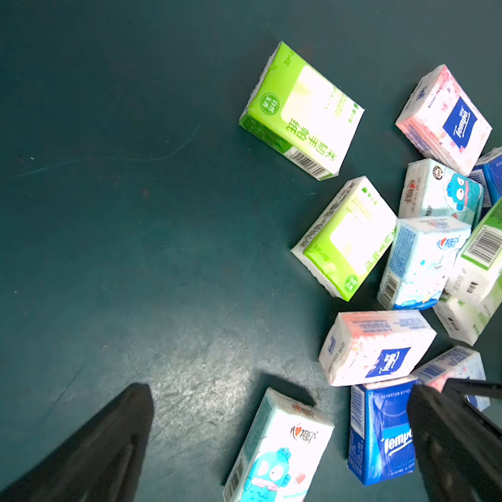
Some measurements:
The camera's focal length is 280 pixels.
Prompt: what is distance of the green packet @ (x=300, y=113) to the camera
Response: 0.183 metres

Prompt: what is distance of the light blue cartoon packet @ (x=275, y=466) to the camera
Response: 0.188 metres

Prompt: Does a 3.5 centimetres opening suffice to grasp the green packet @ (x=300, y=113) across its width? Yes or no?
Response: No

